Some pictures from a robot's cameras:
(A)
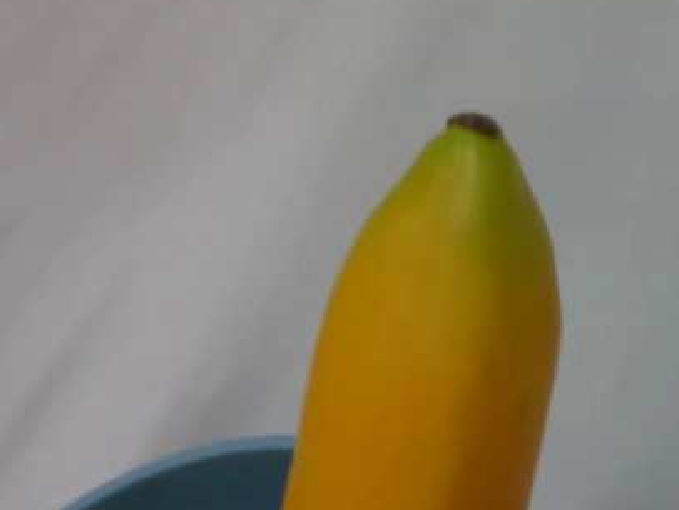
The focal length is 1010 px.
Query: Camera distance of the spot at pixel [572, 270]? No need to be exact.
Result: 12 in
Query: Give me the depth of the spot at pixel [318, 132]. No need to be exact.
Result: 15 in
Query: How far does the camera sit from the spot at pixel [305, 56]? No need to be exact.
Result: 16 in
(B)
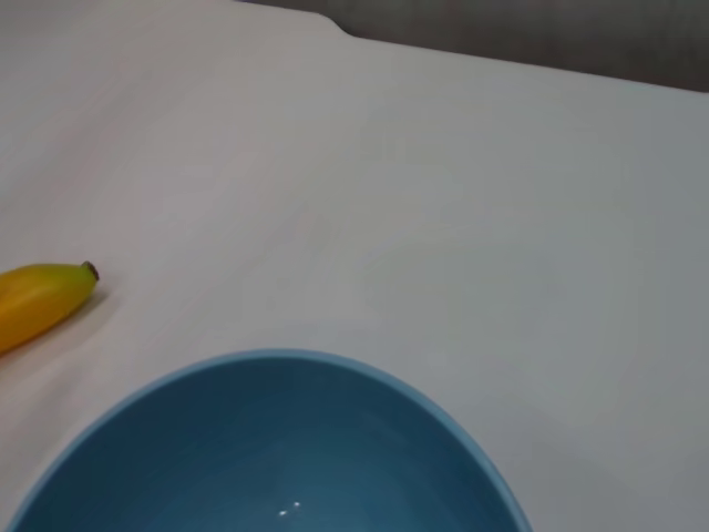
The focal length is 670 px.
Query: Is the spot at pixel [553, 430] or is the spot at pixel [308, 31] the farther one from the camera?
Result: the spot at pixel [308, 31]
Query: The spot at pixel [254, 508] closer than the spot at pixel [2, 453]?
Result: yes
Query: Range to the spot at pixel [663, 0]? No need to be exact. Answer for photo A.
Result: 14 in
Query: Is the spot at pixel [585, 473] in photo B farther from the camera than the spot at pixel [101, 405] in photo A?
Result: no
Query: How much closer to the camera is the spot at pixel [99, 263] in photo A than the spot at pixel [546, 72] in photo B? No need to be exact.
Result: 3 in
